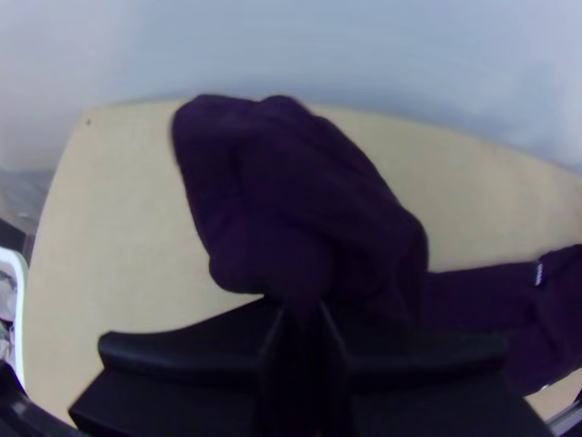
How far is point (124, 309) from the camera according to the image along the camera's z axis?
0.705ft

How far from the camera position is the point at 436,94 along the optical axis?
314 mm

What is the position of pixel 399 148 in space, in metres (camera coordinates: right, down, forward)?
(0.129, -0.084, 0.308)

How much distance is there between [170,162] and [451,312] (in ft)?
1.082

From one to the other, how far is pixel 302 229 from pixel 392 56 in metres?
0.282

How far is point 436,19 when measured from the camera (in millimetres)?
212

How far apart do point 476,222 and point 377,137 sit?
0.159 meters

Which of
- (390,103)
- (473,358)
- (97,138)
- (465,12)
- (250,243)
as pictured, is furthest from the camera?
(390,103)

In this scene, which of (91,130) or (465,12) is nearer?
(465,12)

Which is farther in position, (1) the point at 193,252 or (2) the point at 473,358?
(1) the point at 193,252

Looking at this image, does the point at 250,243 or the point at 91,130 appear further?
the point at 91,130

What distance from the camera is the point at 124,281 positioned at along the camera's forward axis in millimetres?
225

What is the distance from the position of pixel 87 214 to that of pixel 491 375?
0.334 meters

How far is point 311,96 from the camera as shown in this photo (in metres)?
0.330

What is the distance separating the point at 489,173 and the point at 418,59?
0.184 meters

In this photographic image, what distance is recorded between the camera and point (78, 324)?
0.202m

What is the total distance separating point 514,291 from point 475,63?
287 millimetres

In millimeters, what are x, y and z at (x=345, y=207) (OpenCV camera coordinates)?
(20, -4, 99)

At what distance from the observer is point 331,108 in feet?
1.059

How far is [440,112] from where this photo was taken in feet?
1.125

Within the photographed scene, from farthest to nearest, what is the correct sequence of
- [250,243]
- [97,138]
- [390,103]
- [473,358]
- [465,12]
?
[390,103] → [97,138] → [465,12] → [250,243] → [473,358]

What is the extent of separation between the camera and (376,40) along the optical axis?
250mm

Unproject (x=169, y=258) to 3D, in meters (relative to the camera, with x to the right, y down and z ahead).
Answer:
(-0.112, 0.036, 0.238)
